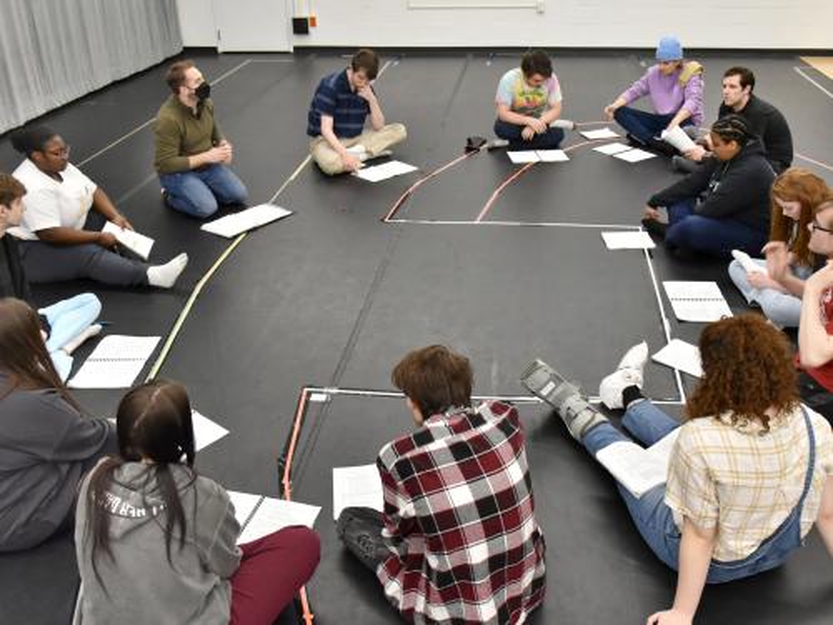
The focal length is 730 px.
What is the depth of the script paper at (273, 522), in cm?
245.1
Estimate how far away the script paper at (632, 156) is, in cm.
561.7
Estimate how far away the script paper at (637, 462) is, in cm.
247.9
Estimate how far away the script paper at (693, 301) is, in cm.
365.4
